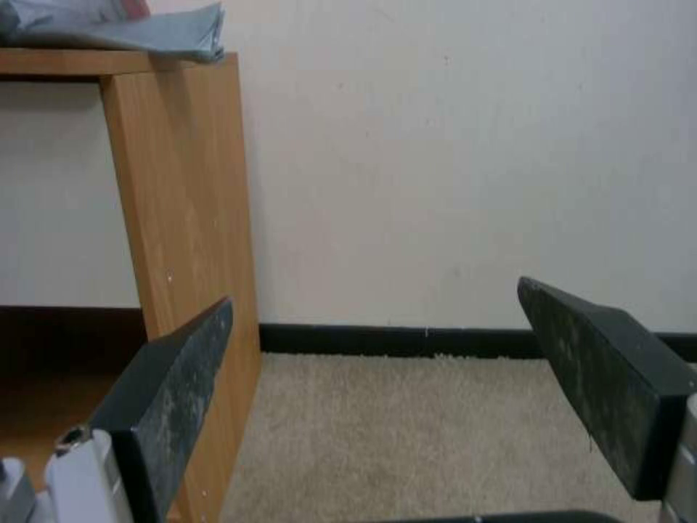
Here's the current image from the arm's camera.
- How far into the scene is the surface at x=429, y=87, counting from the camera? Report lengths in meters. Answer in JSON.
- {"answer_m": 0.610}
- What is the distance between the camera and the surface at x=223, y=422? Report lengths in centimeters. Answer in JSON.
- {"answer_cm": 50.4}
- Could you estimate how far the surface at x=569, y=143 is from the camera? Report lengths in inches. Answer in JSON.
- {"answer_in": 25.4}
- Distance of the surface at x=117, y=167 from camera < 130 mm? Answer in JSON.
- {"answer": false}
